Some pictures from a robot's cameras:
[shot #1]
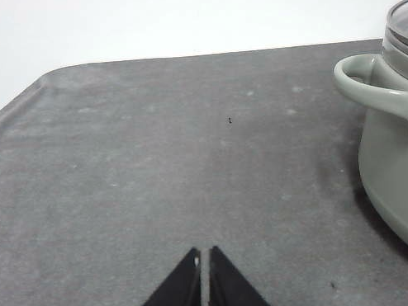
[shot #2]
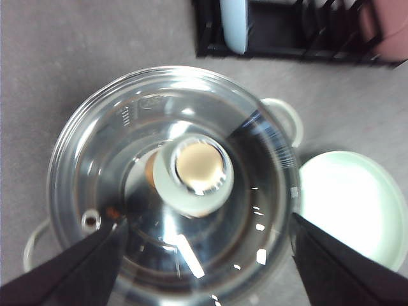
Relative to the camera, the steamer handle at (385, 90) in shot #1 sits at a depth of 7.9 inches.
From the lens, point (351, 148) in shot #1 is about 15.3 inches away.
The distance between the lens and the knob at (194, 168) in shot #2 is 9.0 inches.
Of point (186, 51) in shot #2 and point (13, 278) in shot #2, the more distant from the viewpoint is point (186, 51) in shot #2.
